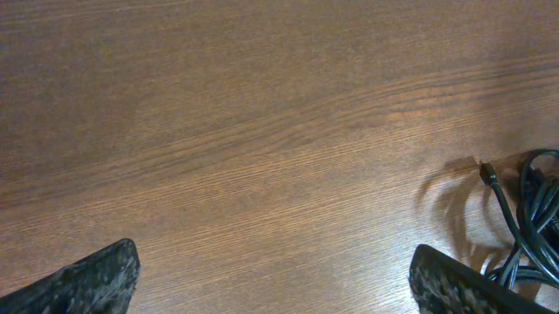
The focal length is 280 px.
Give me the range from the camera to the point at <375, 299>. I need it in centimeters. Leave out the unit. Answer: 26.8
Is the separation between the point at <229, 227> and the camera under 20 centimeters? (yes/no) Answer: No
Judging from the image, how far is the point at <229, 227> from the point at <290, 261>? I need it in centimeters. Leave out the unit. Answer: 6.6
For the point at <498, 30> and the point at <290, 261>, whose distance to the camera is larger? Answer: point at <498, 30>
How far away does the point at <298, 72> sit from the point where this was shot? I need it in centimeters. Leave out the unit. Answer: 29.0
